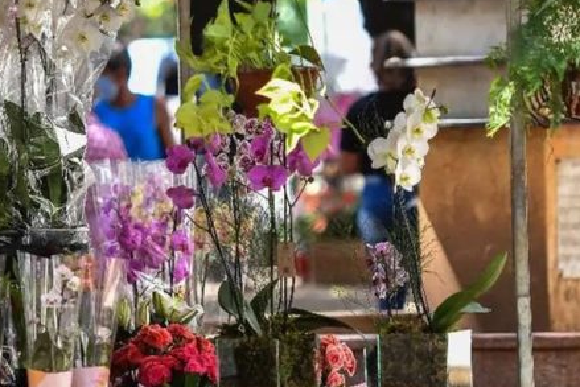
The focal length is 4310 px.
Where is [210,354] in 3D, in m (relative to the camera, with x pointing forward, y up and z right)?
(11.39, -0.43, -0.21)

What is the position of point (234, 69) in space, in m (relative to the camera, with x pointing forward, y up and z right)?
(10.88, 0.31, -0.14)

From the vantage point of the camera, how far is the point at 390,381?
10.4m

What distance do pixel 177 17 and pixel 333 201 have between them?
15837 mm

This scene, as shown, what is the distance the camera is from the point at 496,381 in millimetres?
17469

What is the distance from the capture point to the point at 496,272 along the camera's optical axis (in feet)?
35.1

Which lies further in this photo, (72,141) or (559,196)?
(559,196)

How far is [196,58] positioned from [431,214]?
279 inches

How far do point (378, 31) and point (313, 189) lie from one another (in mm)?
9187

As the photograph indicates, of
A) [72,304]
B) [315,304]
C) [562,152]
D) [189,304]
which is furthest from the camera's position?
[315,304]

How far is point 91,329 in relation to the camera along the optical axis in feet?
32.5

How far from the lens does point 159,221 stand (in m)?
12.0

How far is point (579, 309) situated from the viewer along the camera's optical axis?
17893 mm

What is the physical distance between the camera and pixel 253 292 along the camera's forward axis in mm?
10799

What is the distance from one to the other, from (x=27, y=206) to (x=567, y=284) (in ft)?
23.0

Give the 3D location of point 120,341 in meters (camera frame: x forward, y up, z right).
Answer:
(11.79, -0.41, -0.46)

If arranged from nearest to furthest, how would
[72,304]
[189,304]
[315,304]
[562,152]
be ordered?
[72,304] → [189,304] → [562,152] → [315,304]

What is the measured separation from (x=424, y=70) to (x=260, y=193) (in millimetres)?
7541

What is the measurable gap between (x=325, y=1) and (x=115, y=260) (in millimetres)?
26309

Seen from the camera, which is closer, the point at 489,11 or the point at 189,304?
the point at 189,304

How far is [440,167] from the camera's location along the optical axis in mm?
17997

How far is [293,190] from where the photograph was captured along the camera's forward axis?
11.3m
